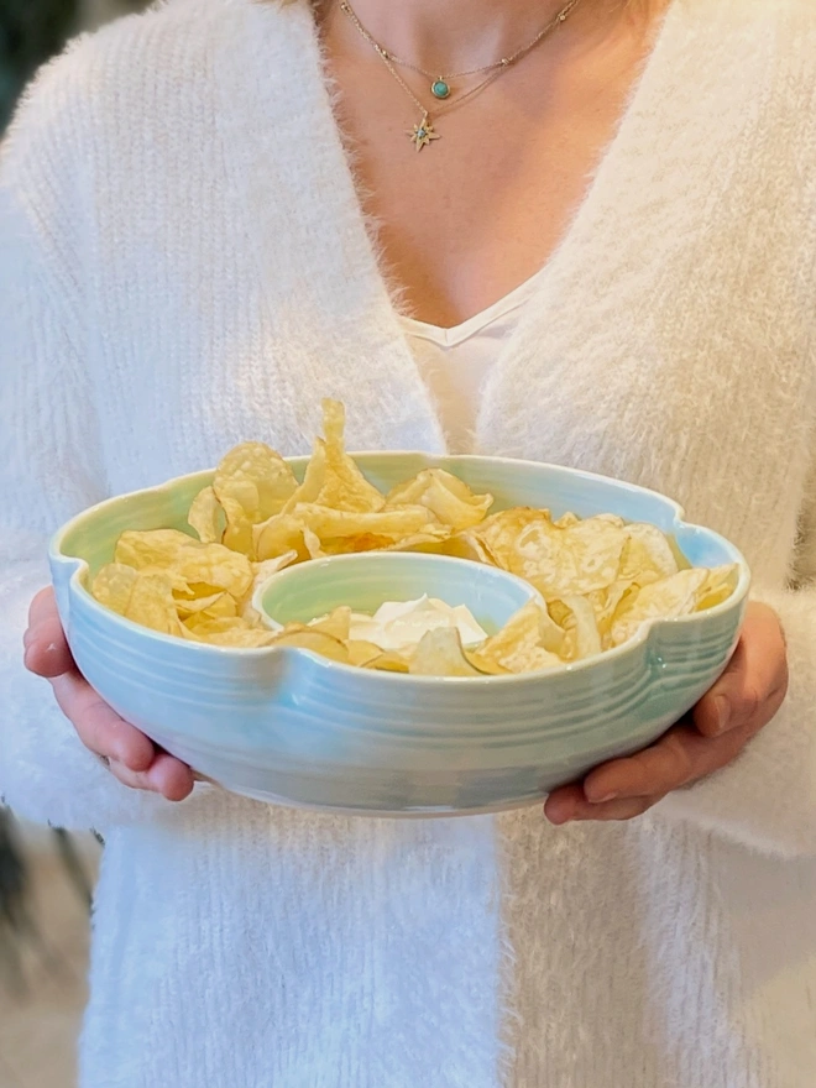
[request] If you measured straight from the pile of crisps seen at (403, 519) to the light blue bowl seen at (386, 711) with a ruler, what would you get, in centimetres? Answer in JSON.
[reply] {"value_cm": 18.3}
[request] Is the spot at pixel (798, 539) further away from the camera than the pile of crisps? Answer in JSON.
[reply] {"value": true}
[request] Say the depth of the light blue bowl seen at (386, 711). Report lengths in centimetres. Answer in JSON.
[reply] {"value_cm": 69.7}
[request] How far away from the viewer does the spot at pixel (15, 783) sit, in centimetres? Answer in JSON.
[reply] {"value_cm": 103.9}
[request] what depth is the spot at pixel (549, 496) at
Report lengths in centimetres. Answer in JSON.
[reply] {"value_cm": 91.0}
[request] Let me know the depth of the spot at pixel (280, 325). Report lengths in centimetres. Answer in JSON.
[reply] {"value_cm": 102.5}
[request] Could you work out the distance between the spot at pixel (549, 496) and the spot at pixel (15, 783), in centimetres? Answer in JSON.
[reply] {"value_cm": 36.0}
